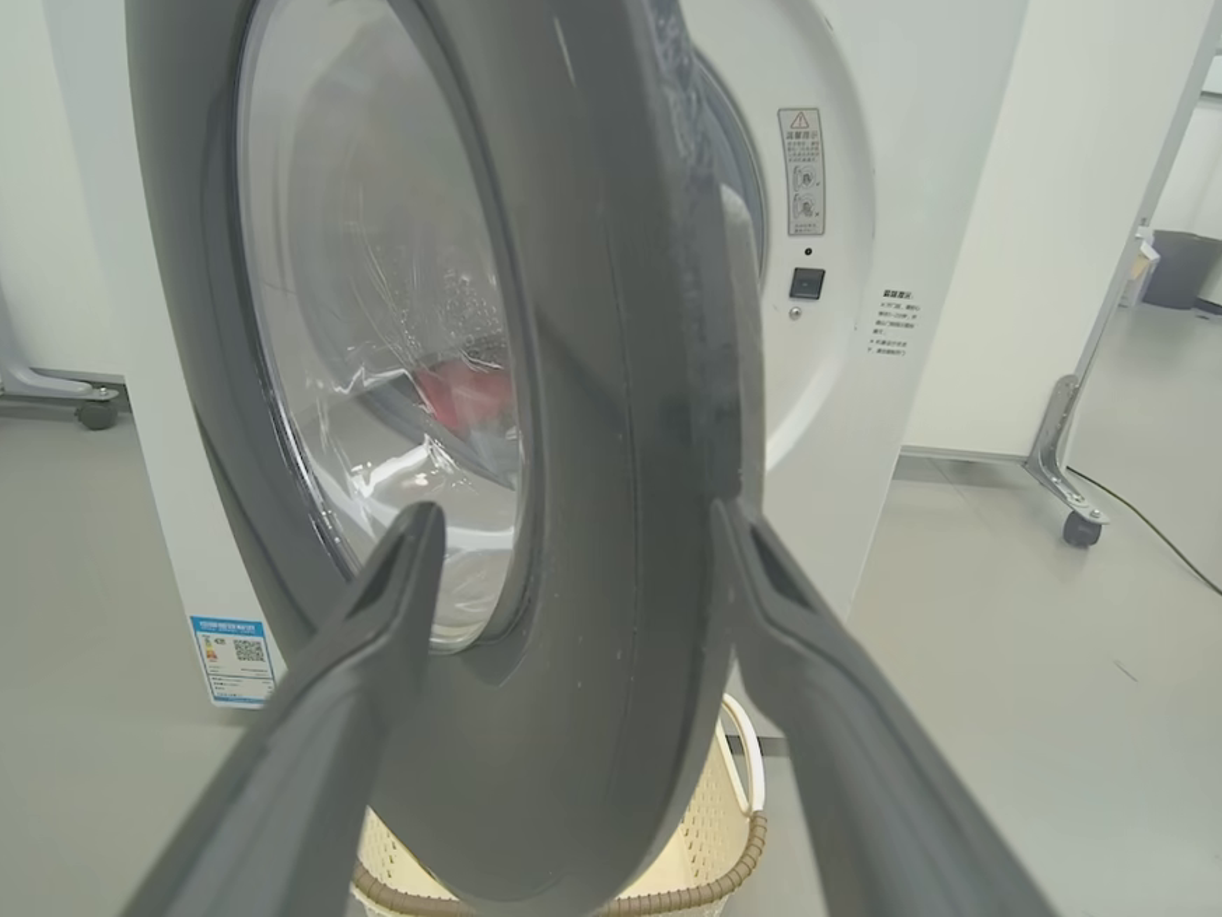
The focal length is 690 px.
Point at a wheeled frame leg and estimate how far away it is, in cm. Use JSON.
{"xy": [1085, 520], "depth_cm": 105.1}
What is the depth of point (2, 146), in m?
0.989
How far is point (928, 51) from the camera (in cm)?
39.5
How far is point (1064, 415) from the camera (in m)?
1.143
